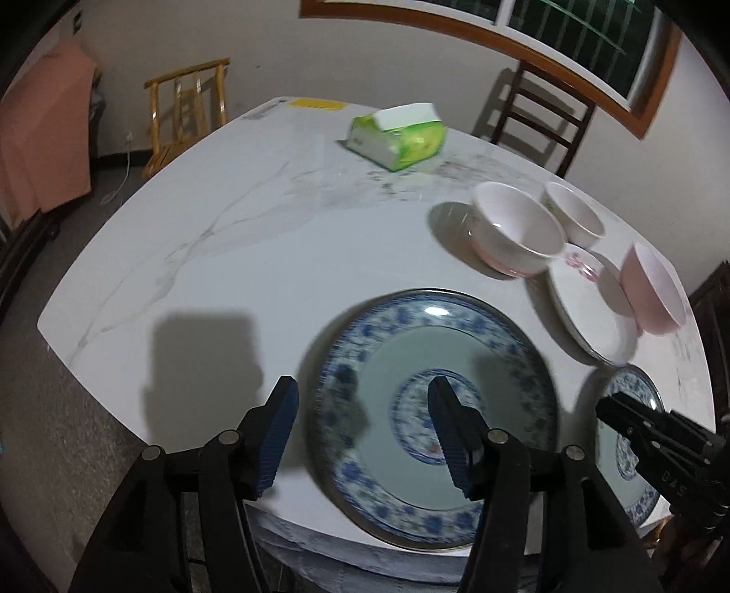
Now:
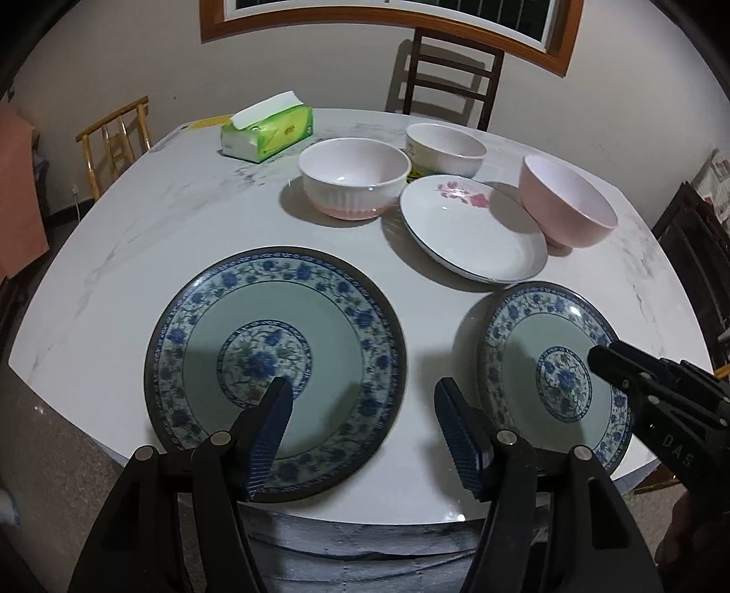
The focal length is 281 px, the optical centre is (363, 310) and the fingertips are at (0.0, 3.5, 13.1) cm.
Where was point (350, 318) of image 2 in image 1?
[515, 380]
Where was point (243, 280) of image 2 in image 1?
[418, 320]
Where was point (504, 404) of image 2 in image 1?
[599, 462]
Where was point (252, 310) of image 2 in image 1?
[427, 356]
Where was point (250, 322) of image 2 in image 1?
[426, 369]
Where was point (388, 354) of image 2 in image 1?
[546, 418]
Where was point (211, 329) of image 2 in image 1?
[383, 371]
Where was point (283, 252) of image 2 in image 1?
[460, 300]
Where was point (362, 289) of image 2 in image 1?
[528, 355]
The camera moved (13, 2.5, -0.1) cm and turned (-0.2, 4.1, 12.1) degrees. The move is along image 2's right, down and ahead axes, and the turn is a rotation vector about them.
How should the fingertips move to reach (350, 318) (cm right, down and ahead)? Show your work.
Match in image 1: (515, 380)
Lens distortion: too large to triangulate
Estimated depth ≈ 21.4 cm
Right of the camera = (x − centre x) × depth ÷ focal length = (350 − 363) × 21.4 ÷ 281 = -1.0 cm
Down from the camera = (y − centre y) × depth ÷ focal length = (318 − 310) × 21.4 ÷ 281 = 0.6 cm
Offset = (right, down, depth) − fingertips = (-1.0, 0.6, 21.4) − (0.0, 3.5, 13.1) = (-1.0, -2.9, 8.3) cm
Between the fingers? no
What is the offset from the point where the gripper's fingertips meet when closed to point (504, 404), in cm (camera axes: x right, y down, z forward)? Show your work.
Match in image 1: (599, 462)
Lens distortion: too large to triangulate
Estimated depth ≈ 18.1 cm
Right of the camera ≈ 10.5 cm
Down from the camera ≈ 7.0 cm
Offset = (right, down, depth) − fingertips = (10.5, 7.0, 18.1) − (0.0, 3.5, 13.1) = (10.5, 3.5, 5.0) cm
Between the fingers? no
